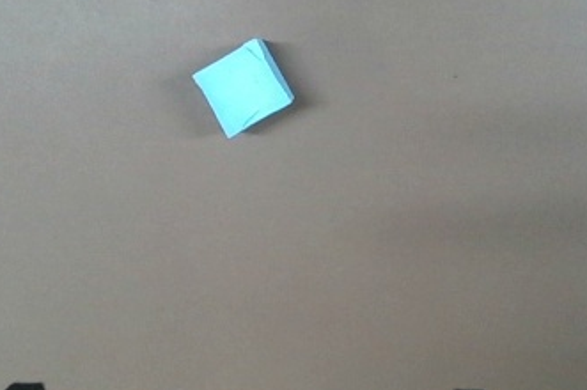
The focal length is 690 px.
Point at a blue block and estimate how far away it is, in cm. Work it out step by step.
Location: (245, 89)
Endpoints: (211, 106), (277, 68)
Apparent size = √((277 - 211)² + (106 - 68)²) = 76 px
Actual size ≈ 6.2 cm
Distance from the camera = focal length · actual size / apparent size = 690 · 6.2 / 76 = 56.3 cm
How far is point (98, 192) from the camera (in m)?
0.633
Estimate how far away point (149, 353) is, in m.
0.655
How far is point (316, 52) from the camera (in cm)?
60.7
